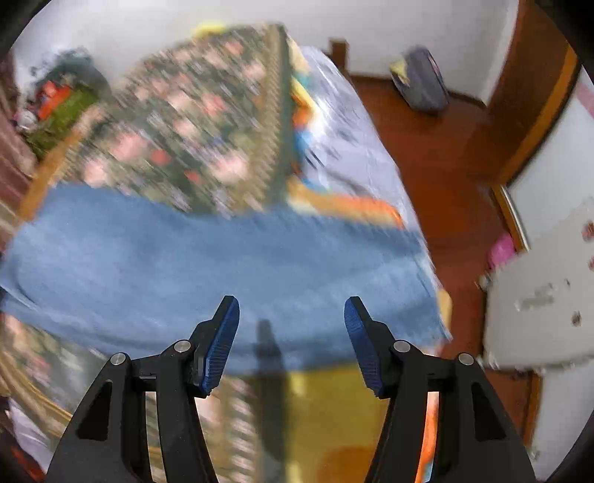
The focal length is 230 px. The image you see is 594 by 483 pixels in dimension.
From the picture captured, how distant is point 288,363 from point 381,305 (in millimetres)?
92

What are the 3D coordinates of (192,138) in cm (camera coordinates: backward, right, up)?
(-33.4, -16.6, 18.3)

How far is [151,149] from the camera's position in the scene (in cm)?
30.9

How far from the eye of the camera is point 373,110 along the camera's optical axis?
1.100 metres

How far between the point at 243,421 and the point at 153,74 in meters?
0.869

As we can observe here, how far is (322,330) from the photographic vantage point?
17.4cm

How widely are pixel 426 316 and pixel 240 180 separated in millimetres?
268

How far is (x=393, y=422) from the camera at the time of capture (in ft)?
0.139

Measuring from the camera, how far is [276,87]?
347 mm

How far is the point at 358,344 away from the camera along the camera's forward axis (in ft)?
0.303

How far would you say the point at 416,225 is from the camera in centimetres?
28.9

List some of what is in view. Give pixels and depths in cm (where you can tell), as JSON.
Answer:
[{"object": "grey bag", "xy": [421, 80], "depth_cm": 96.1}, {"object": "white cabinet", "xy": [538, 297]}, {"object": "pants", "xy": [186, 260], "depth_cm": 20.3}]

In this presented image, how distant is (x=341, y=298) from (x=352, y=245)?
0.172 ft

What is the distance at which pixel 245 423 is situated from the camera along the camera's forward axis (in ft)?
0.502

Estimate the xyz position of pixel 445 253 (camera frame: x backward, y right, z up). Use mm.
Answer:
(-731, 592, -27)

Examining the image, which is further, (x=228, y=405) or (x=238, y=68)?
(x=238, y=68)

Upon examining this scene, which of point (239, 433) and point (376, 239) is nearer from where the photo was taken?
point (239, 433)

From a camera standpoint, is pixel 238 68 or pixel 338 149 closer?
pixel 338 149
